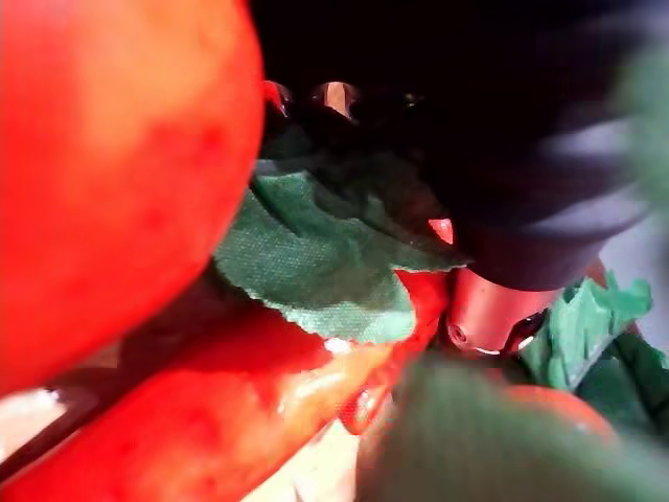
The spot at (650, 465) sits 0.135 m from the camera.
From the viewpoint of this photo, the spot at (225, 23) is 0.062 m away.
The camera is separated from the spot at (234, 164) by 0.078 m.
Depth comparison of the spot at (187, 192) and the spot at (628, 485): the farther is the spot at (628, 485).
